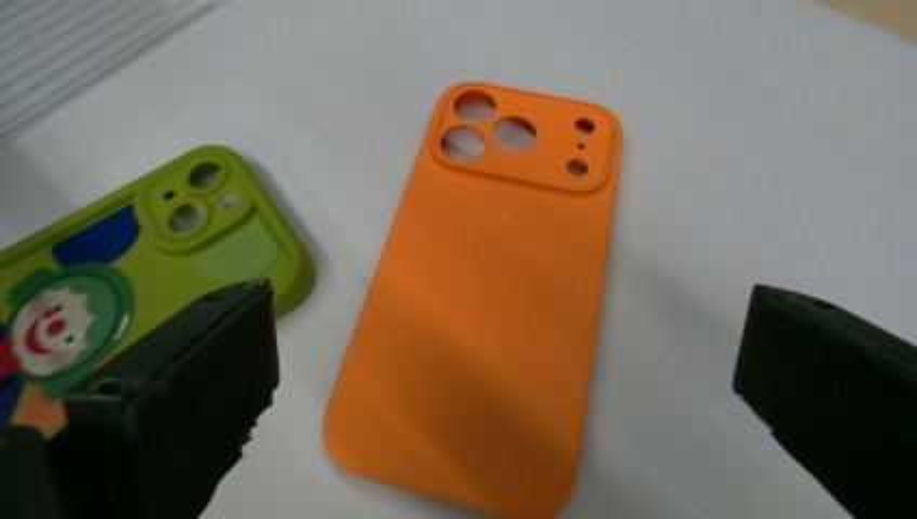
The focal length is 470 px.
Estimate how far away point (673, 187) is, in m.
0.181
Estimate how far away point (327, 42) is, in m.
0.221
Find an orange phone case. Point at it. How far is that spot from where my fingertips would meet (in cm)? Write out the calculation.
Where the fingertips would meet: pixel (495, 287), depth ≈ 11.2 cm
Orange phone case: pixel (476, 314), depth ≈ 15.0 cm
Forward = object depth − fingertip depth = 15.0 − 11.2 = 3.8 cm
Right of the fingertips ≈ -0.3 cm
Down from the fingertips ≈ 1.1 cm
Total distance = √(forward² + right² + down²) = √(3.8² + (-0.3)² + 1.1²) = 4.0 cm
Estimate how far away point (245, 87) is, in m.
0.210
